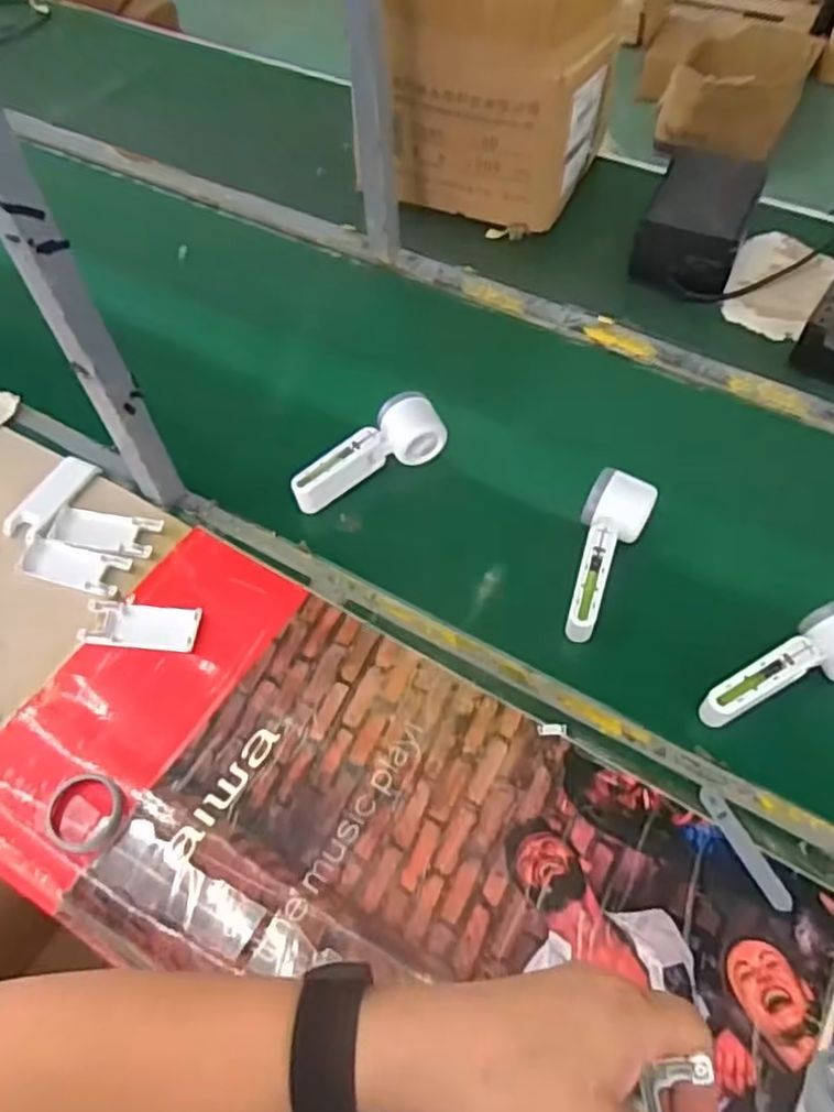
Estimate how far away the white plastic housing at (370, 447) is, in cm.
77.9
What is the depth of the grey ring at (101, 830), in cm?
60.4
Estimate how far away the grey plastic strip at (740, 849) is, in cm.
57.7
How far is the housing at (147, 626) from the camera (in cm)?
69.4
